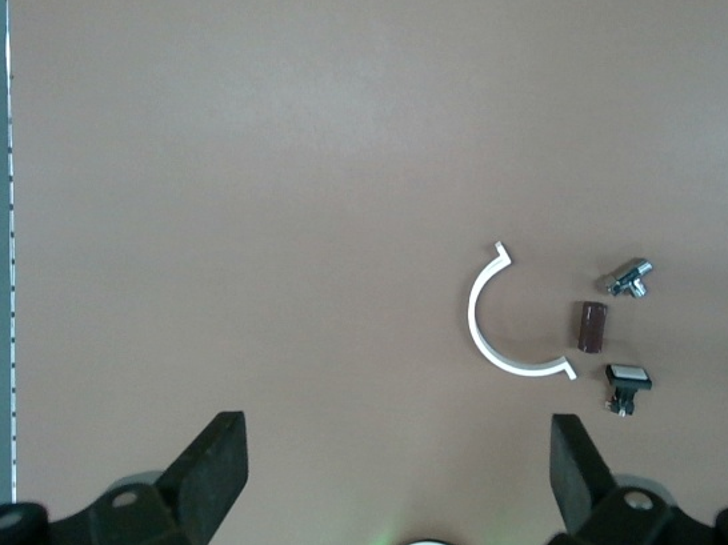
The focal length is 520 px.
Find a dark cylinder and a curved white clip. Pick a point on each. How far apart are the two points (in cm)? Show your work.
Dark cylinder: at (591, 336), depth: about 64.8 cm
Curved white clip: at (558, 365), depth: about 66.3 cm
Offset in the image plane: about 5.6 cm
Depth offset = 66.3 - 64.8 = 1.5 cm
Total distance = sqrt(offset in the image plane^2 + depth offset^2) = sqrt(5.6^2 + 1.5^2) = 5.8 cm
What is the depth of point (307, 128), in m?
0.668
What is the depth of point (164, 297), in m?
0.723
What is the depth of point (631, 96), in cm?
62.4
